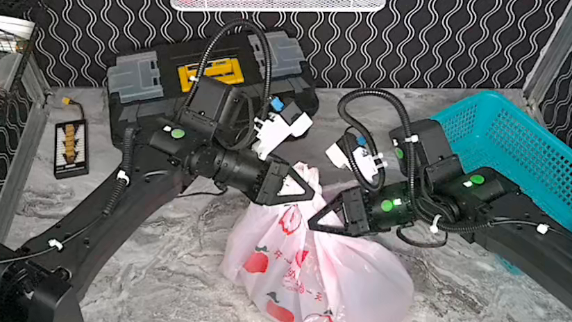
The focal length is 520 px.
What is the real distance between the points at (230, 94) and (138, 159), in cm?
16.0
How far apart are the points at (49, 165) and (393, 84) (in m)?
0.812
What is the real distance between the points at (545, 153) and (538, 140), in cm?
2.9
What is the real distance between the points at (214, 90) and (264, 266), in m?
0.320
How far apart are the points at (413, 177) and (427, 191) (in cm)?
3.4
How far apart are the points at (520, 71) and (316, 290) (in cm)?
79.5
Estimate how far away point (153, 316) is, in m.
0.894
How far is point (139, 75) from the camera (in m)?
1.011
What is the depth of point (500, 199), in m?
0.577
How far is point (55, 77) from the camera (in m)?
1.251
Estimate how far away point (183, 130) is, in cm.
61.1
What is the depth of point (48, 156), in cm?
110.5
